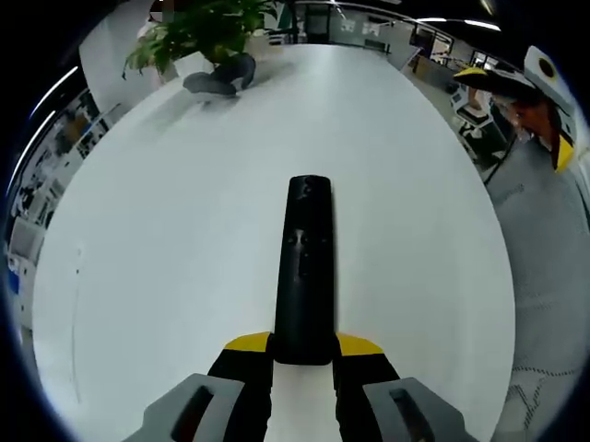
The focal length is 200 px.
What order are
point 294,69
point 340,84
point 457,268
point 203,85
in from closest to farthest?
point 457,268, point 203,85, point 340,84, point 294,69

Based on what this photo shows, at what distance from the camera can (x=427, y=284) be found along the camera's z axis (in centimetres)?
13.4

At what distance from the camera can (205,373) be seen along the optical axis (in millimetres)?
104

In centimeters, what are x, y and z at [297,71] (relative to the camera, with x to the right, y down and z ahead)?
(-2.0, -43.9, 37.8)

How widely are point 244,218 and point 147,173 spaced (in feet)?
0.65

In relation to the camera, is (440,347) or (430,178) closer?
(440,347)

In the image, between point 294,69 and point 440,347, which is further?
point 294,69

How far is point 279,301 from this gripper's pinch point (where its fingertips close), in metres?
0.02

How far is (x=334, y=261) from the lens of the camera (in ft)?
0.48

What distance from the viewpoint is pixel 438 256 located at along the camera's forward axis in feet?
0.48

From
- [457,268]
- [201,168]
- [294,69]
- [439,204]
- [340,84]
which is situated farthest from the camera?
[294,69]

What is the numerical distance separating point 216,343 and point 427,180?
26.2 cm

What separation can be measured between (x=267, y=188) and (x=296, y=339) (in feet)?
0.44

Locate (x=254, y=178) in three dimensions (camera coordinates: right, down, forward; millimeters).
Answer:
(-50, -59, 186)

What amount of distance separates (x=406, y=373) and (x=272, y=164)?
229mm

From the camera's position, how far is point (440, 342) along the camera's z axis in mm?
111

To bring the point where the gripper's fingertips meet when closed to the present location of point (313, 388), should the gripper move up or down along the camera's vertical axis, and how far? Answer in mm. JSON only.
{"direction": "down", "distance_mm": 53}

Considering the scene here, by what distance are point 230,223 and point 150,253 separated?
0.09 meters

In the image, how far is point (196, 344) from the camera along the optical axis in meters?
0.12

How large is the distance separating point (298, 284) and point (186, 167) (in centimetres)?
20.6

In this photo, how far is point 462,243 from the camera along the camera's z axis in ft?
0.49

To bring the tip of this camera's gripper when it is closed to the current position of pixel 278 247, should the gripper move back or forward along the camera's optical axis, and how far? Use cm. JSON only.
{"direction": "forward", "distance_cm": 2.7}

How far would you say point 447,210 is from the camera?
169mm

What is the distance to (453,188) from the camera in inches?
7.27

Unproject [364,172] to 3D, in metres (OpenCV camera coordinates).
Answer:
(0.063, -0.067, 0.189)

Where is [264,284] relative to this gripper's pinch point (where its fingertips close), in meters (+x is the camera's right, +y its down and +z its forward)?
(-0.027, -0.015, 0.014)

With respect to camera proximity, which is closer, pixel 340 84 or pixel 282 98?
pixel 282 98
